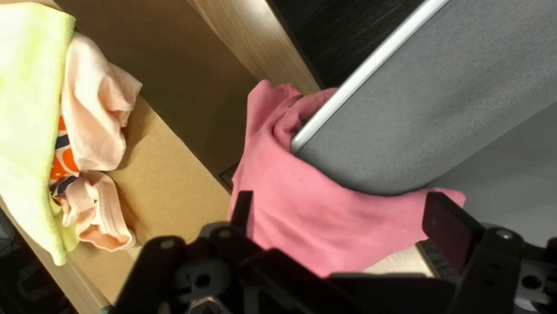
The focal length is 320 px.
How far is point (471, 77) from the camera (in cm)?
15.8
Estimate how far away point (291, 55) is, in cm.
54.1
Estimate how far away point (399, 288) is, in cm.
9.1
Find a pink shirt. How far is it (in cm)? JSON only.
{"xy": [313, 191], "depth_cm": 19.9}
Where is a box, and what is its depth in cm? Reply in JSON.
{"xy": [169, 183], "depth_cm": 37.8}
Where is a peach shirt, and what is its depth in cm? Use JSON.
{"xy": [94, 113], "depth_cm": 33.0}
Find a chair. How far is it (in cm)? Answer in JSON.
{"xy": [391, 122], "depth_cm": 17.9}
